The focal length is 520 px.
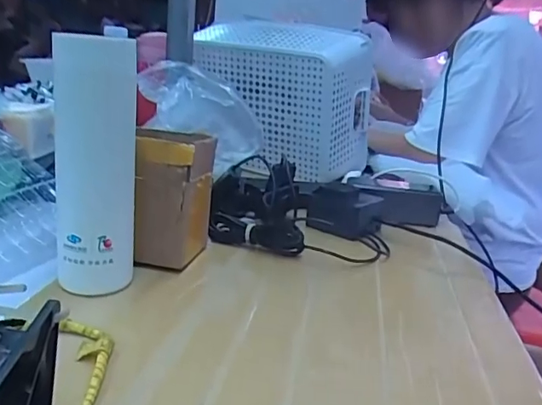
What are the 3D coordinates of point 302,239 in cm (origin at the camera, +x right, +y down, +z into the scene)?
(3.4, 4.0, 56.0)

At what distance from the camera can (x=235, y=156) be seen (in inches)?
26.84

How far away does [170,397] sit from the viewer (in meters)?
0.341

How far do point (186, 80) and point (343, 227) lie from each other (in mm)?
270

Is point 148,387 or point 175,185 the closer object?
point 148,387

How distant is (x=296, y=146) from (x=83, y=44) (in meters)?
0.509

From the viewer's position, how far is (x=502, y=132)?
92.3cm

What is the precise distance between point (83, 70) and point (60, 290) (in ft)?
0.612

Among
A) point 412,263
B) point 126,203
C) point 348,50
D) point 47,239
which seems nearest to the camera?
point 126,203

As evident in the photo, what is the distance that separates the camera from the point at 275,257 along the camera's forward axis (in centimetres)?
57.3

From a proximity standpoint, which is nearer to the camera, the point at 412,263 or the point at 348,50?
the point at 412,263

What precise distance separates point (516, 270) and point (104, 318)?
2.874ft

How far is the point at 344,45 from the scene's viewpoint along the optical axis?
0.806 meters

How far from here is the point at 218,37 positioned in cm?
85.7

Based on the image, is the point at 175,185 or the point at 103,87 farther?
the point at 175,185

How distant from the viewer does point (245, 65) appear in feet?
2.743

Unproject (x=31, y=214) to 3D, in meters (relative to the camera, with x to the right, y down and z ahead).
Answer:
(-0.248, 0.013, 0.540)

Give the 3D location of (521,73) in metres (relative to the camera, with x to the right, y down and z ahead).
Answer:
(0.427, -0.220, 0.887)

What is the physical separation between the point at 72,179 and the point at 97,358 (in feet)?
0.596

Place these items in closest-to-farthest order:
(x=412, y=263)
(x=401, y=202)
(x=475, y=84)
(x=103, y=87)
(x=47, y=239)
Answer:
(x=103, y=87) → (x=47, y=239) → (x=412, y=263) → (x=401, y=202) → (x=475, y=84)

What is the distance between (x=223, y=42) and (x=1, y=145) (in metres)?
0.394

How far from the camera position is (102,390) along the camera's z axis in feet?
1.088

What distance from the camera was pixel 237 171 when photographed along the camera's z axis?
2.159 ft
